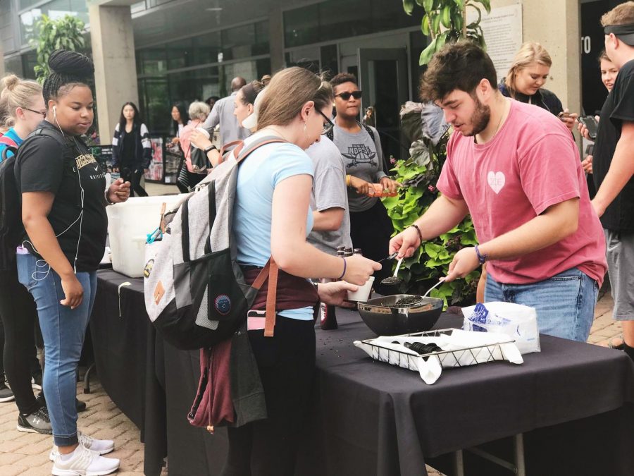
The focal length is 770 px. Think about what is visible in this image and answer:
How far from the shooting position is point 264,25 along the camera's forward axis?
17.3 metres

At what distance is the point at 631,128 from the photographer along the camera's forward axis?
12.1 ft

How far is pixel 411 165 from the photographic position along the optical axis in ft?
20.0

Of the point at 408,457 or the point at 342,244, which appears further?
the point at 342,244

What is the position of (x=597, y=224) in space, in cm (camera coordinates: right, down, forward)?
(104, -5, 285)

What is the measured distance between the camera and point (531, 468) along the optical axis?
9.23 feet

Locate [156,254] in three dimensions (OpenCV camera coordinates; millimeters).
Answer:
(-522, 53, 2508)

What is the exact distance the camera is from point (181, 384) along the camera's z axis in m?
3.38

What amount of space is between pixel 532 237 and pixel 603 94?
6.93 meters

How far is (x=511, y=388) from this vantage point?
2334mm

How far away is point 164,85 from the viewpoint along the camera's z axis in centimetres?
2198

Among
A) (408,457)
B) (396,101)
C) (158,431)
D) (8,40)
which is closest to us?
(408,457)

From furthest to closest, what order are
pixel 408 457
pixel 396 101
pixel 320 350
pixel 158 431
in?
1. pixel 396 101
2. pixel 158 431
3. pixel 320 350
4. pixel 408 457

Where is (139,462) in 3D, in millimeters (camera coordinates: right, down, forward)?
(-962, 1211, 4164)

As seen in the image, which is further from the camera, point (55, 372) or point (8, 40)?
point (8, 40)

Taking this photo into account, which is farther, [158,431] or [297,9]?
[297,9]

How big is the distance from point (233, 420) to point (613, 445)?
1276 mm

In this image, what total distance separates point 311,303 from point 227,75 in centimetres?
1725

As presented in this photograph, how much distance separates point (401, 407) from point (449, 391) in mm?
163

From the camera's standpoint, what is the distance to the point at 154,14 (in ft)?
57.1

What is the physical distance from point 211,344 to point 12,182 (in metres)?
2.14

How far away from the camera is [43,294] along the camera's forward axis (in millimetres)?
3711

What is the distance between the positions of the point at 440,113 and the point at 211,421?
4.00 metres
